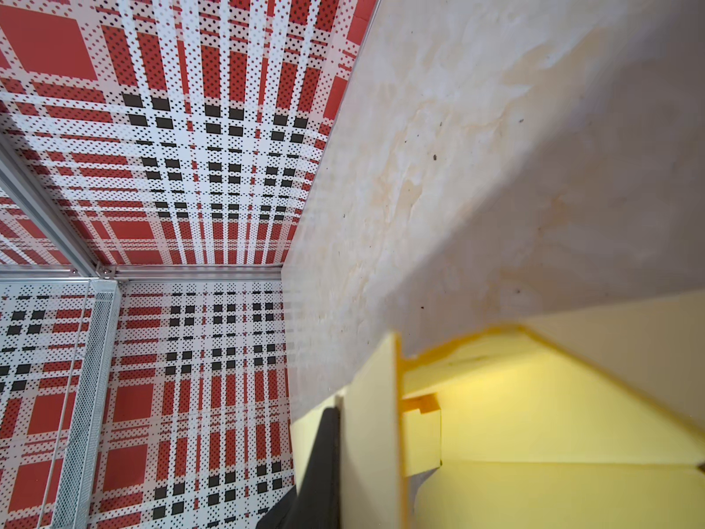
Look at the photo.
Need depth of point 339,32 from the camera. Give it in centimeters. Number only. 37.9
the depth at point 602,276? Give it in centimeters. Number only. 12.3
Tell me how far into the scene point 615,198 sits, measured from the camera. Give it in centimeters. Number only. 11.9
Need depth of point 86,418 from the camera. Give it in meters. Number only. 0.567
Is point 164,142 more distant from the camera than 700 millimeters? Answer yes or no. No
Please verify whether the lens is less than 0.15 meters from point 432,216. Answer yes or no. No
